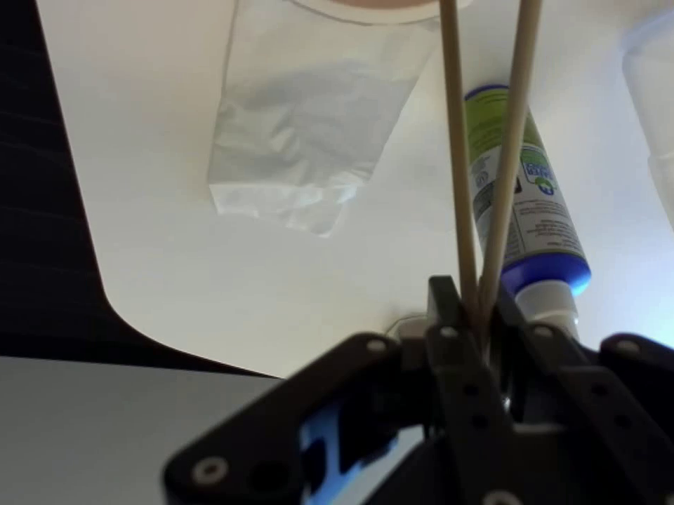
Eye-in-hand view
The estimated depth of the point at 526,478 from the camera is 3 in.
In this image, the depth of the point at 232,178 is roughly 14 in.
Between the point at 95,177 and the point at 49,263, the lens is nearest to the point at 95,177.
Out of the point at 52,284 and the point at 48,183, closest to the camera is the point at 48,183.
Straight-line distance, the point at 48,183 to the point at 418,423: 59 in.
The distance from the camera to the point at 418,423 comes out to 5 in.
